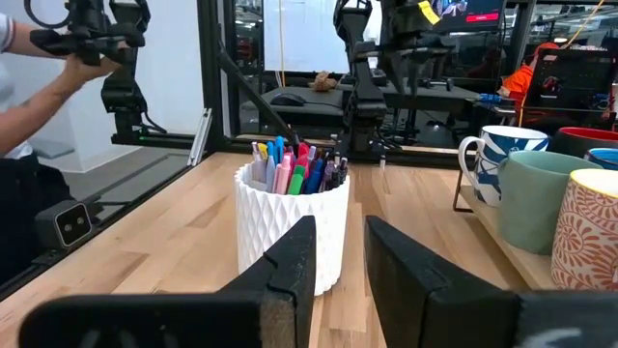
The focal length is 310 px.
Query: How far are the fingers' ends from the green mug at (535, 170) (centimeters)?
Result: That's about 31.4 cm.
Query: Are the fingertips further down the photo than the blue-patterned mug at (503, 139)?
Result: Yes.
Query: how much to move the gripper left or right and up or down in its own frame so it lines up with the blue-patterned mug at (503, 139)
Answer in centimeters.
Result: Shift 24.4 cm to the right and 4.7 cm down.
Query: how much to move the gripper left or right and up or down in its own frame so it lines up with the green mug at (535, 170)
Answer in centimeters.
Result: Aligning the claw with the green mug at (535, 170) in the gripper's own frame takes 22.2 cm to the right and 5.5 cm down.
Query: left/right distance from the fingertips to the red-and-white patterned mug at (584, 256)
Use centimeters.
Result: 22.0 cm to the right, more or less.
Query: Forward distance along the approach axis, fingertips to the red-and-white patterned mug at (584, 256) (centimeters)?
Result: Close to 12.9 cm.
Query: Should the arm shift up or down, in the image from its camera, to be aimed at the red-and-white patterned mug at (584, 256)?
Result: Down, toward the red-and-white patterned mug at (584, 256).
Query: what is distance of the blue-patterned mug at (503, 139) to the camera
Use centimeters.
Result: The depth is 42.1 cm.
